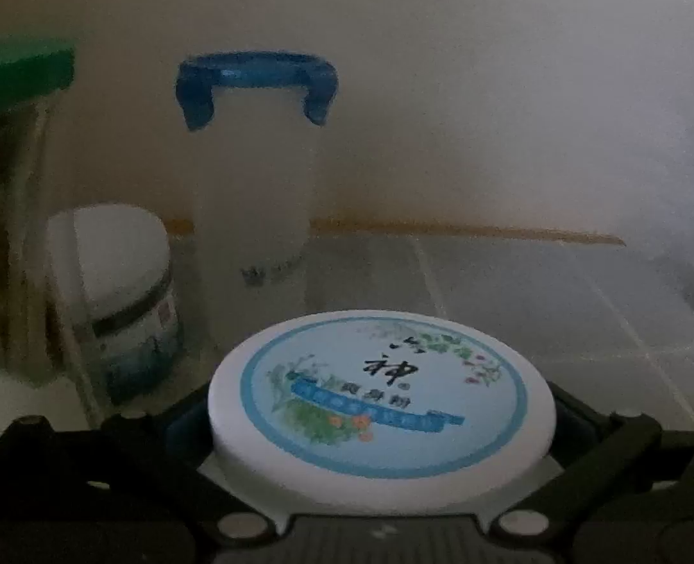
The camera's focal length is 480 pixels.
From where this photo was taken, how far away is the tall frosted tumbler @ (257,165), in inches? 7.9 in.
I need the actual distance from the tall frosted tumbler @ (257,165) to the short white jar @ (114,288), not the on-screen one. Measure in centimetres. 8.8 cm.
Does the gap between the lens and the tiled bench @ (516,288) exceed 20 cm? Yes.
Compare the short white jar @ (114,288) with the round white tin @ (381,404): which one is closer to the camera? The round white tin.
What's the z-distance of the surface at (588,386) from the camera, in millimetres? 266 mm.
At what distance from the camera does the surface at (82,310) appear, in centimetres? 19.1 cm.
